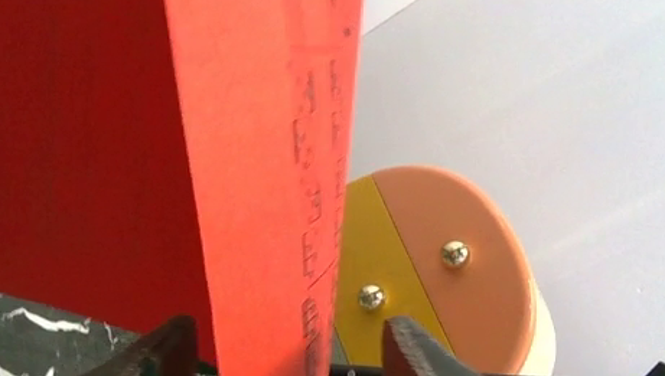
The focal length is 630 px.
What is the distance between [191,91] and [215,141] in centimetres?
1.0

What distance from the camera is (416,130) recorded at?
0.812m

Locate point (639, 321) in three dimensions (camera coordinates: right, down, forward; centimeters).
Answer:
(32.1, 14.1, 64.7)

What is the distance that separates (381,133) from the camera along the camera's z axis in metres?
0.829

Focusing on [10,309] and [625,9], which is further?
[625,9]

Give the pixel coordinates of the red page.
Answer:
(140, 117)

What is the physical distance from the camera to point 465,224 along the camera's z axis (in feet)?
1.624

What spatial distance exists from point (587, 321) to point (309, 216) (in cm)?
61.2

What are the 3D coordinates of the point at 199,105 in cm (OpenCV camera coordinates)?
(-2.2, -1.3, 10.6)

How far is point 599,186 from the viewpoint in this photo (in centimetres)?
70.9

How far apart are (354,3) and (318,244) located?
6.2 centimetres

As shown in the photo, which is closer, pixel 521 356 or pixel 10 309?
pixel 10 309

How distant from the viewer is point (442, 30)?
33.22 inches

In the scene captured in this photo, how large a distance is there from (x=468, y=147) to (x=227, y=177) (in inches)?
27.34

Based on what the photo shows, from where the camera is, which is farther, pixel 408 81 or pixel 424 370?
pixel 408 81

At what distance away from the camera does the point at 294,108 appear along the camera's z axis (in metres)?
0.130

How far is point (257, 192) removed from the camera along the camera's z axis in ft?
0.393

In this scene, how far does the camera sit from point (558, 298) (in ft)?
2.240
